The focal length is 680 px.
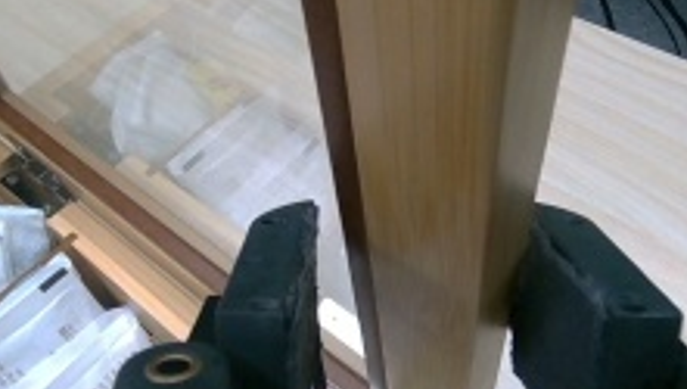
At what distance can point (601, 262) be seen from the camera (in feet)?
0.27

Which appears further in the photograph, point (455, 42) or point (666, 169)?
point (666, 169)

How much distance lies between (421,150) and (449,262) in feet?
0.06

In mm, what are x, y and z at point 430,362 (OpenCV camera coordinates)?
(14, 27, 107)

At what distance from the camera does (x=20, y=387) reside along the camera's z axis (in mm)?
217

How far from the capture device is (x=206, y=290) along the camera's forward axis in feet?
0.69

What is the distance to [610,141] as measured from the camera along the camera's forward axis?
0.34 meters

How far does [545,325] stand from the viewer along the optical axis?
87 mm

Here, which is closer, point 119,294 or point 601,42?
point 119,294

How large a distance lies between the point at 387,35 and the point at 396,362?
7.2 centimetres

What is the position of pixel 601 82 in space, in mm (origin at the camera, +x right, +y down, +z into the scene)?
(139, -60, 363)

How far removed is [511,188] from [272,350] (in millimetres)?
32

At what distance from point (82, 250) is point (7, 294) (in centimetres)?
2.6

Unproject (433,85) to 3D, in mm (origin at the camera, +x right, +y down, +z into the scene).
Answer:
(9, -10, 65)

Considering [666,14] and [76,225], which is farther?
[666,14]

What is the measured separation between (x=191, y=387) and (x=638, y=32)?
4.671 feet

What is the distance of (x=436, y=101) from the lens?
0.214 ft

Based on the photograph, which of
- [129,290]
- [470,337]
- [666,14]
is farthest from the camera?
[666,14]

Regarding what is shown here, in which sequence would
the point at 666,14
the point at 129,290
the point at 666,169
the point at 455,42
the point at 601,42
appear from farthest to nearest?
the point at 666,14 → the point at 601,42 → the point at 666,169 → the point at 129,290 → the point at 455,42

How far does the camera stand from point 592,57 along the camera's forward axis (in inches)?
14.76

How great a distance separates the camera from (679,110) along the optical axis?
1.132 ft

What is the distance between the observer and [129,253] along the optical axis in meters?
0.23
